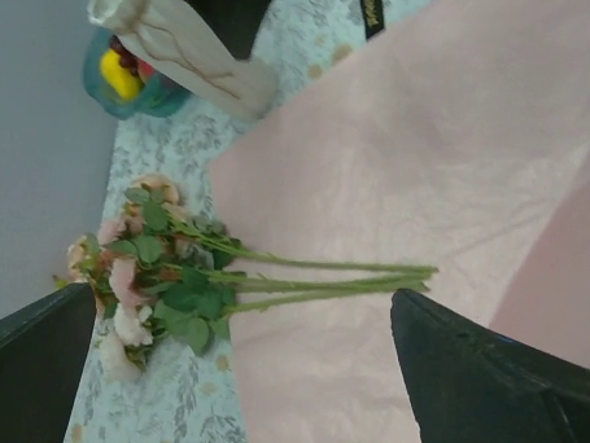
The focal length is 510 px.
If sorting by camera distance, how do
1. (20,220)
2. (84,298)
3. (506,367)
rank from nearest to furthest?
(506,367) → (84,298) → (20,220)

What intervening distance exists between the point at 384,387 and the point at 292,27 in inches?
18.66

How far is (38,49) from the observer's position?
812 millimetres

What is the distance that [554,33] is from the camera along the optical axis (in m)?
0.481

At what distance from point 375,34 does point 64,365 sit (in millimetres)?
563

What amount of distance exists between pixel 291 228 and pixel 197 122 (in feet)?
0.867

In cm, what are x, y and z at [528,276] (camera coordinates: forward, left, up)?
(43.5, -19.1, -4.6)

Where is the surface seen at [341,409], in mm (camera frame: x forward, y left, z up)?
(494, -45, -183)

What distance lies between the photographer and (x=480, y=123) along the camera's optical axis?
498mm

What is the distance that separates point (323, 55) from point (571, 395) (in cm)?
61.2

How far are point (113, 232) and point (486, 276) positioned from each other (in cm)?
45.9

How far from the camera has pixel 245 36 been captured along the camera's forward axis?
1.253 ft

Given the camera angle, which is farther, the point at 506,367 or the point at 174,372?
the point at 174,372

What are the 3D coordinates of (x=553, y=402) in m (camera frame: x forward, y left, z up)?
(0.075, -0.037, -0.026)

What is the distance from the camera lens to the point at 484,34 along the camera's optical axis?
52.1cm

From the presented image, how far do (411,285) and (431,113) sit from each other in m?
0.177

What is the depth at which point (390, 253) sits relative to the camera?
1.676 ft

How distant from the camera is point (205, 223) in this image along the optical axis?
25.89 inches

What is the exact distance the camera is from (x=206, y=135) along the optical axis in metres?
0.735

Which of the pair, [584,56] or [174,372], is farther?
[174,372]

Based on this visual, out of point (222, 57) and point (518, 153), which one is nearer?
point (518, 153)

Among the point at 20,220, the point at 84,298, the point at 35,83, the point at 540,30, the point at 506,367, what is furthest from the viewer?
the point at 35,83

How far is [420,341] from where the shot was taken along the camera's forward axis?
12.7 centimetres
